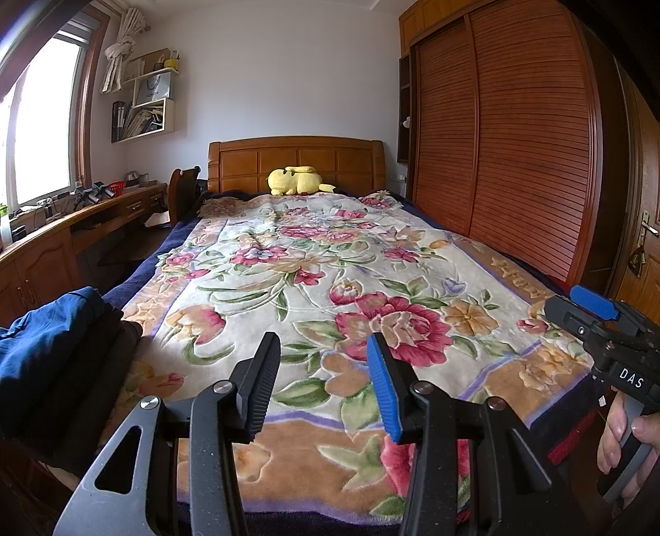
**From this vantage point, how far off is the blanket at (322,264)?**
805 mm

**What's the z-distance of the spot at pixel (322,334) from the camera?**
499 mm

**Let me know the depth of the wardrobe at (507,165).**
825 mm

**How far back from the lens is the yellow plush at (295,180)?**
1641 mm

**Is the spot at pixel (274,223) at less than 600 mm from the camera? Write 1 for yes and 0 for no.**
0

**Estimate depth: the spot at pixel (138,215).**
1353 mm

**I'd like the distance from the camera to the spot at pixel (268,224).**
1248 mm

